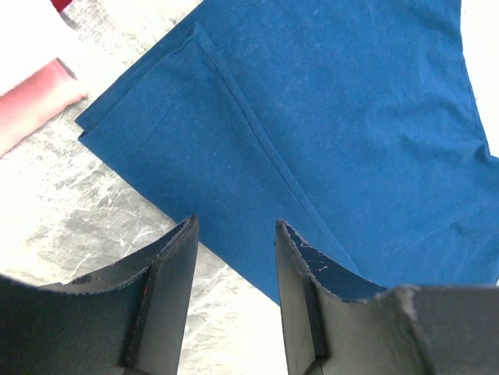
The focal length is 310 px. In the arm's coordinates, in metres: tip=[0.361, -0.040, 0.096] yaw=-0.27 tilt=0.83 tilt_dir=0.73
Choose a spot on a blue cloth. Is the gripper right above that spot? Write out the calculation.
Blue cloth: pixel (320, 115)
Going straight down, the gripper lands at: (183, 193)
Gap right in the picture ≈ 0.119 m
Gap up in the picture ≈ 0.057 m
Picture right, in the arm's axes = (cos(yaw), sin(yaw)) = (cos(-0.27), sin(-0.27)) = (0.964, -0.267)
Picture up, in the arm's axes = (-sin(yaw), cos(yaw)) = (0.267, 0.964)
Move = gap right * picture right + gap up * picture up = 0.119 * (0.964, -0.267) + 0.057 * (0.267, 0.964) = (0.130, 0.023) m
Target = tip + move = (0.361, -0.040) + (0.130, 0.023) = (0.491, -0.017) m
Distance to move = sqrt(0.130^2 + 0.023^2) = 0.132 m
Lined up (within 0.02 m)? 0.132 >= 0.02, so no
